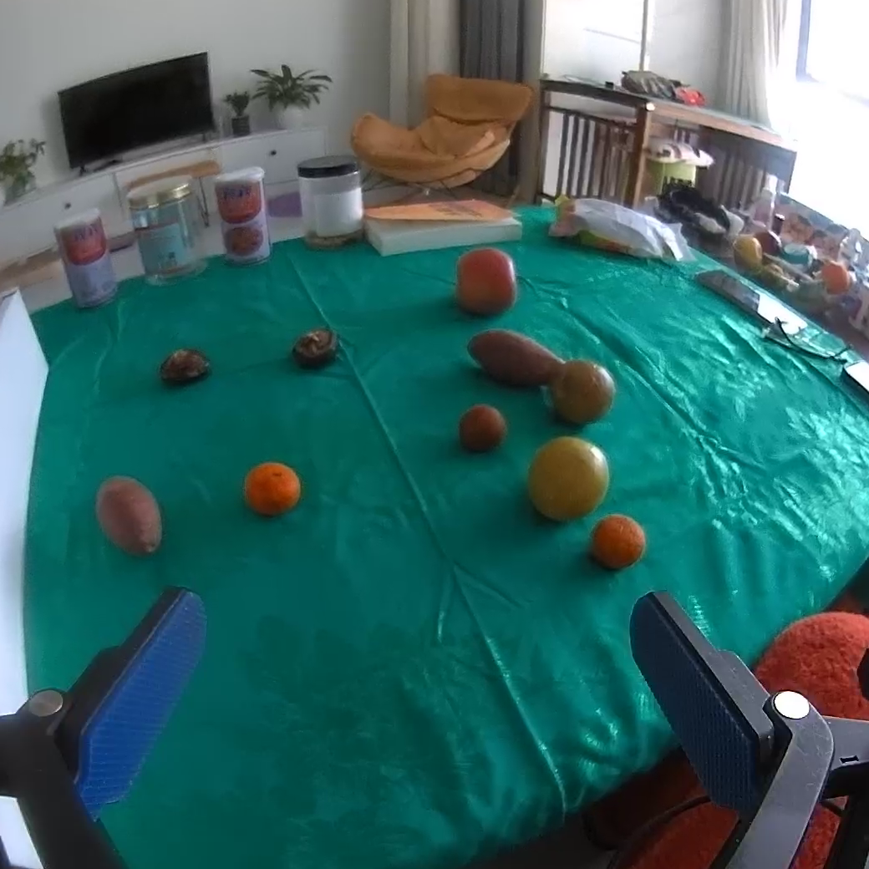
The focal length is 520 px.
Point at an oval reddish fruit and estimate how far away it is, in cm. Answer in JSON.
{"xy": [488, 283], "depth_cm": 46.4}
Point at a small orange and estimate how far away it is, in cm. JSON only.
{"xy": [270, 486], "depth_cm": 30.1}
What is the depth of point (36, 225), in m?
2.055
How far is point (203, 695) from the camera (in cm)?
22.3
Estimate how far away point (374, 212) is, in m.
0.673
